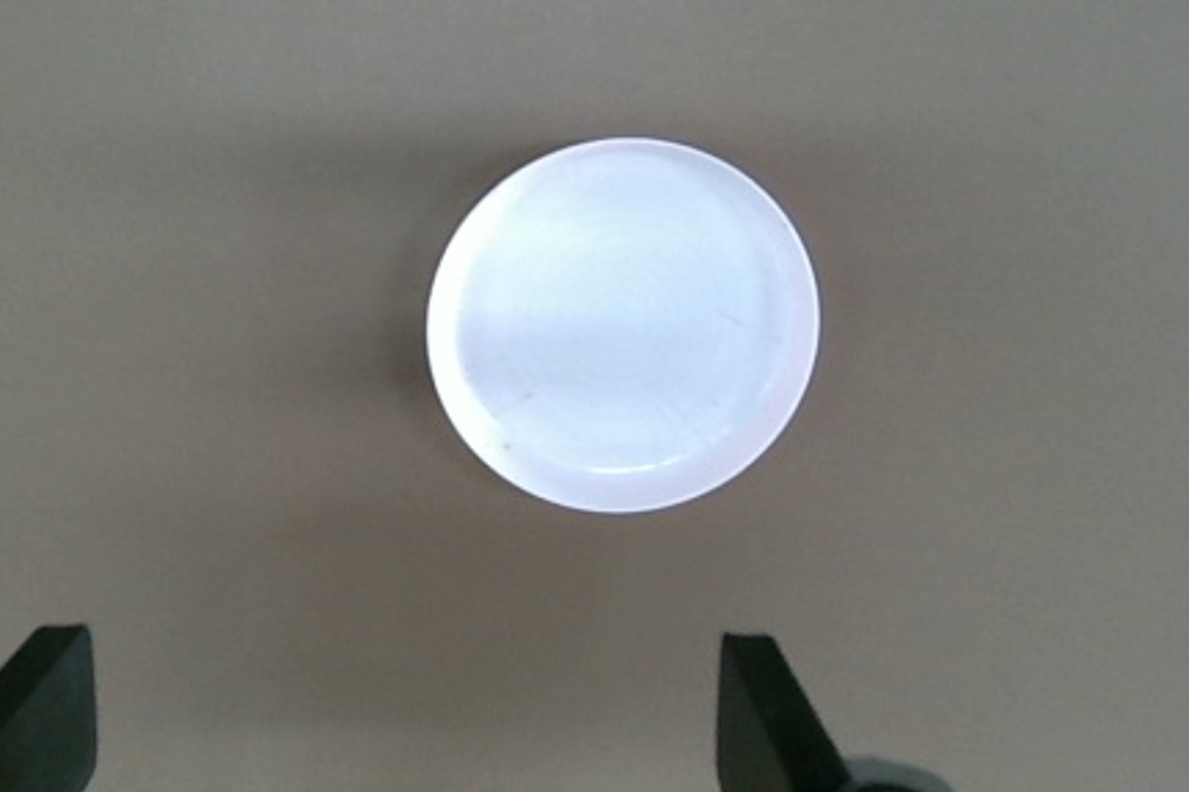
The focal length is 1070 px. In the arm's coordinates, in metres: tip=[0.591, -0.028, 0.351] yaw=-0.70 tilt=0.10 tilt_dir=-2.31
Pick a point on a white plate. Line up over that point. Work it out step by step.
White plate: pixel (623, 328)
Spot straight below the gripper: (457, 241)
Error right in the image ≈ 0.080 m
Error up in the image ≈ -0.047 m
Image right, in the arm's axes = (cos(yaw), sin(yaw)) = (cos(-0.70), sin(-0.70)) = (0.765, -0.644)
Image up, in the arm's axes = (-sin(yaw), cos(yaw)) = (0.644, 0.765)
Move = error right × image right + error up × image up = 0.080 × (0.765, -0.644) + (-0.047) × (0.644, 0.765) = (0.031, -0.087) m
New position = tip + move = (0.591, -0.028) + (0.031, -0.087) = (0.622, -0.115) m
Distance to move = √(0.031² + (-0.087)²) = 0.092 m
Lined up to begin with (within 0.02 m)? 0.092 ≥ 0.02, so no
